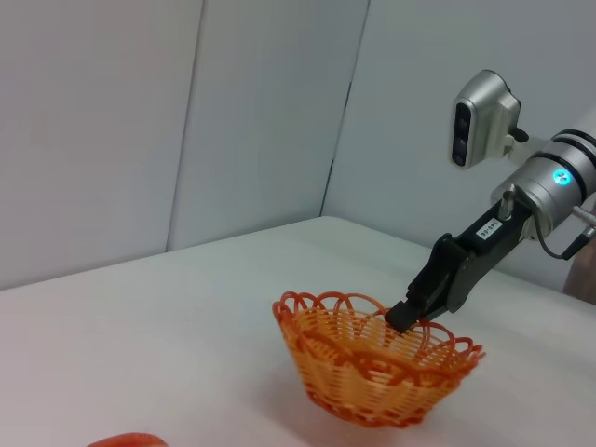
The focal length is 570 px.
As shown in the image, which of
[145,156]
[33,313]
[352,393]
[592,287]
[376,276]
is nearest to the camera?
[352,393]

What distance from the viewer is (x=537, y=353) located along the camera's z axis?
0.573 meters

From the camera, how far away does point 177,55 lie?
55.3 cm

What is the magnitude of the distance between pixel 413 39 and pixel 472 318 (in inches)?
17.43

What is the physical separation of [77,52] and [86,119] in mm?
55

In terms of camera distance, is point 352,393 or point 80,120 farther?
point 80,120

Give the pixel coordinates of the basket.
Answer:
(373, 373)

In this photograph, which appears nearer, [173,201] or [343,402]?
[343,402]

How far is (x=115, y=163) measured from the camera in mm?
526

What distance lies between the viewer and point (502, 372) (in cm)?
51.4

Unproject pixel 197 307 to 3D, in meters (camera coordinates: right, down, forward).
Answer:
(-0.084, 0.073, 0.509)

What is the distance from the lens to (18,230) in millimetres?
461

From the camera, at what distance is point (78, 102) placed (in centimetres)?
47.3

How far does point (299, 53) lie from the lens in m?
0.744

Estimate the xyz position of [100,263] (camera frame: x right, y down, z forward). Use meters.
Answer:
(-0.185, 0.036, 0.551)

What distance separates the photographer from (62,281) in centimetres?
50.3

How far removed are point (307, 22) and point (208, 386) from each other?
0.514 m

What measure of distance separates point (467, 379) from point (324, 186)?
0.505 metres
